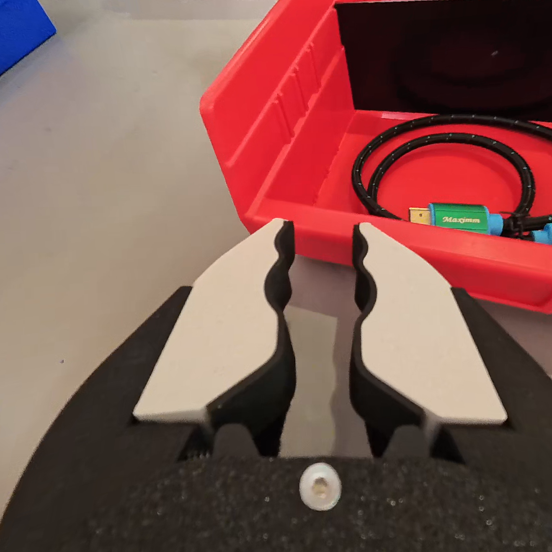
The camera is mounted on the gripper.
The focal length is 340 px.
Am I right that the point at (x=272, y=253) is closer to the camera than the point at (x=175, y=144), or not?
Answer: Yes.
whats closer to the camera the point at (x=240, y=12) or the point at (x=546, y=369)
Answer: The point at (x=546, y=369).
does the point at (x=514, y=348) sit further than 10 cm away from the lens
Answer: No.
Please estimate how far the point at (x=240, y=12) lies from the point at (x=546, y=369). No need to be exact.
Answer: 48 cm.
Measured from the camera, is the point at (x=236, y=274) farther than the point at (x=110, y=286)?
Answer: No.
Not the pixel distance, the real one: how far is the point at (x=514, y=348) from the point at (x=236, y=274)? No need to be exact.
Answer: 7 cm.
